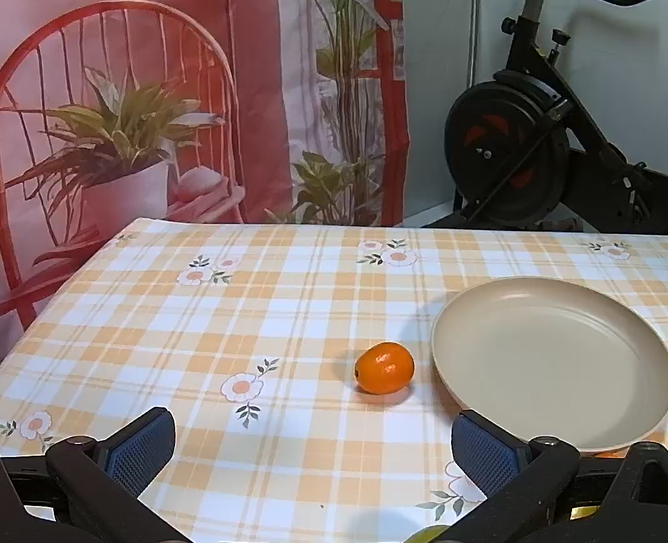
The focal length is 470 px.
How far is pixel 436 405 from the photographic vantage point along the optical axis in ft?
1.01

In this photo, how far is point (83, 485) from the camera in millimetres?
72

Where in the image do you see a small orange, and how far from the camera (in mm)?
(384, 368), 310 mm

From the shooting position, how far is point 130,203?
2.044 feet

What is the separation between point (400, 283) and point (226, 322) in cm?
16.7

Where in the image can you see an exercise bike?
(571, 149)

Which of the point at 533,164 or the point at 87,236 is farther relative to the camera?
the point at 533,164

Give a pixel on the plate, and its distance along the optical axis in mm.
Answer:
[552, 356], 338 mm

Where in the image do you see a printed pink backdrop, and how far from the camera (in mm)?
(69,67), 487 mm

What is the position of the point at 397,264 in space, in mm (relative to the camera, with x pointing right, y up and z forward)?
(65, 7, 475)

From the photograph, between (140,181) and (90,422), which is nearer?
(90,422)

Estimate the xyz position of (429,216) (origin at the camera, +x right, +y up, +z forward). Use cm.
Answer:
(34.9, 20.2, 169.5)

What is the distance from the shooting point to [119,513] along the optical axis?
65mm

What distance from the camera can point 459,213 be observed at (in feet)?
5.25

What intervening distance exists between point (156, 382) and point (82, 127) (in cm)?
39.0

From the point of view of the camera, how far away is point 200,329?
0.39 meters

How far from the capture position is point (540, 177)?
4.297ft

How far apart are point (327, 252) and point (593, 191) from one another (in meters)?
1.03

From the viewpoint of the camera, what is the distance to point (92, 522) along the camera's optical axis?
0.212 ft

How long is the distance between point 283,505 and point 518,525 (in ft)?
0.70
